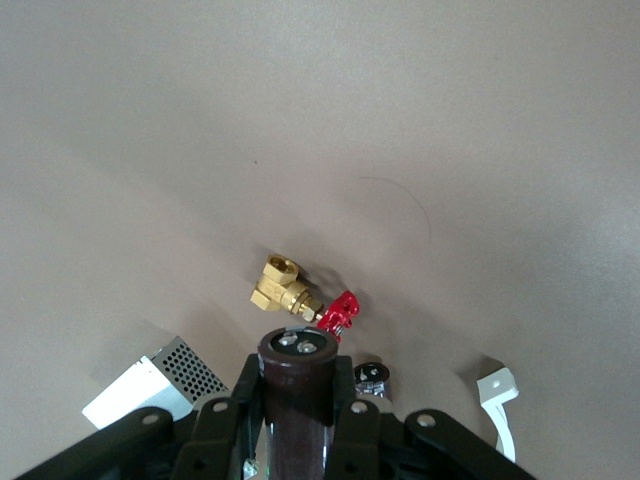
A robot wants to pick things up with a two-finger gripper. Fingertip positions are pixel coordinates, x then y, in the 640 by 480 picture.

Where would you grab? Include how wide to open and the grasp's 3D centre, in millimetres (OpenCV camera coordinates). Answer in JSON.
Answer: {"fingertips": [[460, 399], [521, 403]], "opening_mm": 42, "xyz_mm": [122, 115, 281]}

